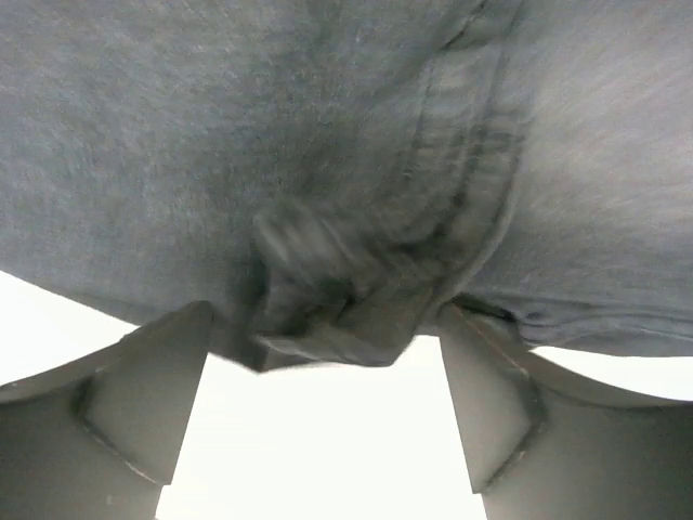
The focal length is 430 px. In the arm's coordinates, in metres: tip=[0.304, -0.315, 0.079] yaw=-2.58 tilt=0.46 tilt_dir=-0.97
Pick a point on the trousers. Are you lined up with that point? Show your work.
Trousers: pixel (325, 163)
Where the gripper would land: (327, 277)
Gap right in the image ≈ 0.000 m
Gap up in the image ≈ 0.046 m
Image right, in the arm's axes = (cos(yaw), sin(yaw)) = (cos(-2.58), sin(-2.58)) = (-0.846, -0.533)
Image up, in the arm's axes = (-sin(yaw), cos(yaw)) = (0.533, -0.846)
Move = gap right × image right + gap up × image up = 0.000 × (-0.846, -0.533) + 0.046 × (0.533, -0.846) = (0.025, -0.039) m
Goal = tip + move = (0.304, -0.315) + (0.025, -0.039) = (0.329, -0.354) m
Distance to move = √(0.025² + (-0.039)²) = 0.046 m
Lined up (within 0.02 m)? 0.046 ≥ 0.02, so no
